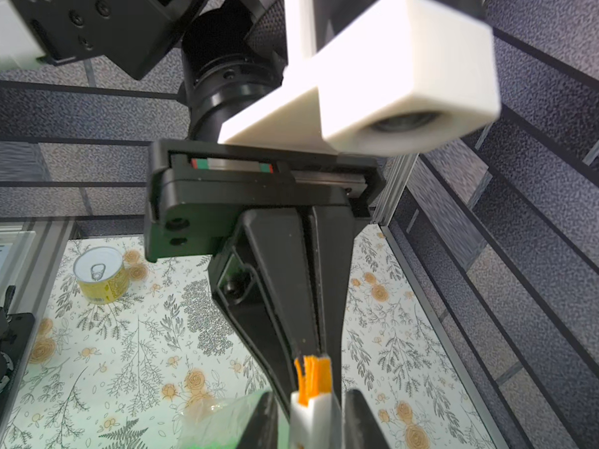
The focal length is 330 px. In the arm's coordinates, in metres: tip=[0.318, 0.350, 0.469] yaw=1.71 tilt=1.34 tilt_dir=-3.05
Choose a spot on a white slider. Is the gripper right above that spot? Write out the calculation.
White slider: pixel (310, 425)
Where the gripper would land: (302, 421)
Error right in the picture ≈ 0.003 m
Error up in the picture ≈ 0.000 m
Picture right, in the arm's axes = (cos(yaw), sin(yaw)) = (cos(1.71), sin(1.71)) = (-0.139, 0.990)
Picture up, in the arm's axes = (-sin(yaw), cos(yaw)) = (-0.990, -0.139)
Move = error right × picture right + error up × picture up = 0.003 × (-0.139, 0.990) + 0.000 × (-0.990, -0.139) = (0.000, 0.003) m
Target = tip + move = (0.318, 0.350) + (0.000, 0.003) = (0.318, 0.353) m
Distance to move = √(0.000² + 0.003²) = 0.003 m
Lined up (within 0.02 m)? 0.003 < 0.02, so yes
